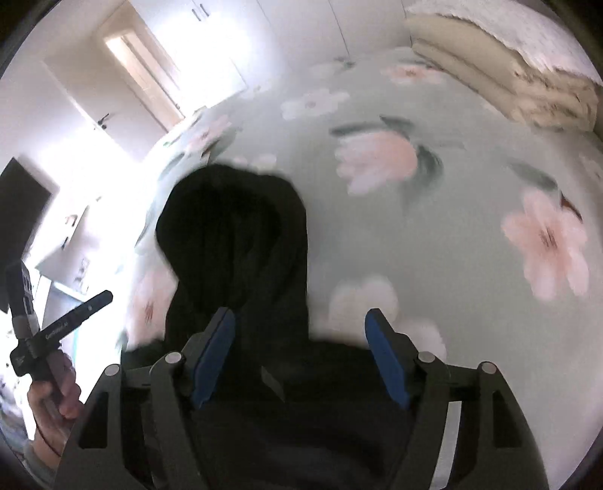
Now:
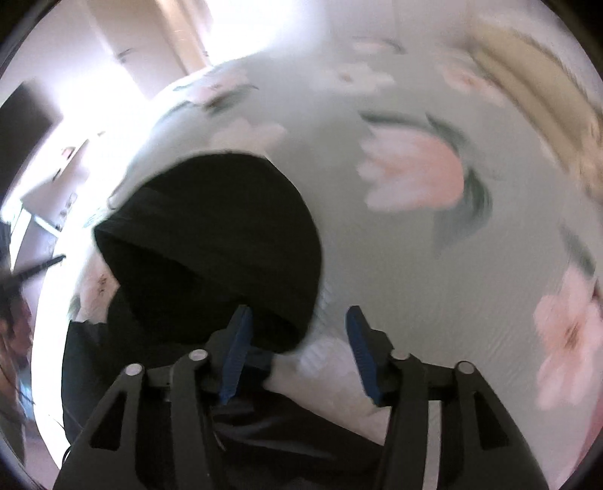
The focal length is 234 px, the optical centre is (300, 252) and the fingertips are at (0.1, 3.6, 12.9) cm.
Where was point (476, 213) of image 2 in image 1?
[431, 176]
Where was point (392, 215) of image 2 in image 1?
[367, 196]
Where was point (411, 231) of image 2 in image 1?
[384, 202]
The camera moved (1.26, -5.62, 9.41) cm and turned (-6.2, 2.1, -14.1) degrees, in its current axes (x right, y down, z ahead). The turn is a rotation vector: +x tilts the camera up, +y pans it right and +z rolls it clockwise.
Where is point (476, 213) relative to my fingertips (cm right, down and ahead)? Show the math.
In image 1: (431, 176)
Lens distortion: too large to triangulate
Depth by eye ≈ 22.0 cm
Right of the camera ≈ 21.4 cm
Down from the camera ≈ -4.6 cm
From the fingertips = (right, down, depth) - fingertips = (21.4, -4.6, 22.0) - (0.1, 3.6, 12.9) = (21.3, -8.2, 9.1) cm
Would the fingertips close on that exact spot? no
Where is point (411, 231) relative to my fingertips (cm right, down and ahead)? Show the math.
In image 1: (384, 202)
Lens distortion: small
With the camera's turn undone = (384, 202) rotated by (6.2, -2.1, 14.1) degrees = (389, 197)
Shift in y = 197 - 231 = -34 px
Pixels from centre = 197 - 252 = -55 px
Depth = (focal length · move down - pixels from centre · move ahead) / shift = (234 · (-5.62) - (-55) · 9.41) / (-34) = (-1315.08 - (-517.55)) / (-34) = -797.53 / (-34) = 23.5 cm
Right of the camera ≈ 12.2 cm
Down from the camera ≈ -2.3 cm
From the fingertips = (right, down, depth) - fingertips = (12.2, -2.3, 23.5) - (0.1, 3.6, 12.9) = (12.1, -5.9, 10.6) cm
Would the fingertips close on that exact spot? no
